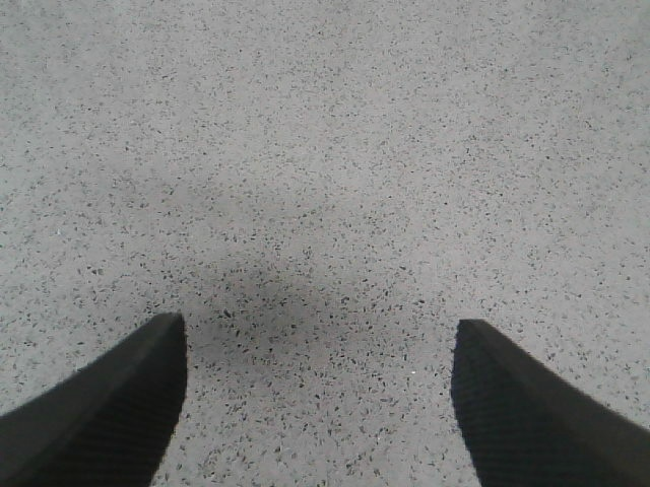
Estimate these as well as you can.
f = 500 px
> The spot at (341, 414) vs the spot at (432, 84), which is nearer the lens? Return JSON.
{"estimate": "spot at (341, 414)"}
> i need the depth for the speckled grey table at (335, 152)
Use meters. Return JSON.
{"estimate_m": 0.359}
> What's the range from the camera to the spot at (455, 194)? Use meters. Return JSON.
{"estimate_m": 0.348}
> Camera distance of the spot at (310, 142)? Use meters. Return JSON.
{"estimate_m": 0.361}
